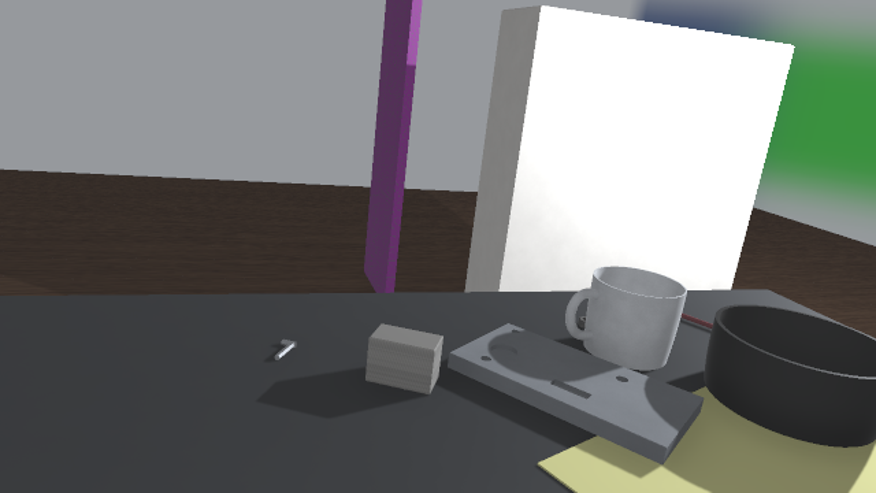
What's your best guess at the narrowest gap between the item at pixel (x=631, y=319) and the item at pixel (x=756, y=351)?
30 mm
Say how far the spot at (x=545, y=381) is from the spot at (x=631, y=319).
123 mm
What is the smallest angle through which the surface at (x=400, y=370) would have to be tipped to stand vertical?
0 deg
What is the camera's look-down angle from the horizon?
16 deg
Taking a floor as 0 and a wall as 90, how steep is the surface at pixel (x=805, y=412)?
86 deg
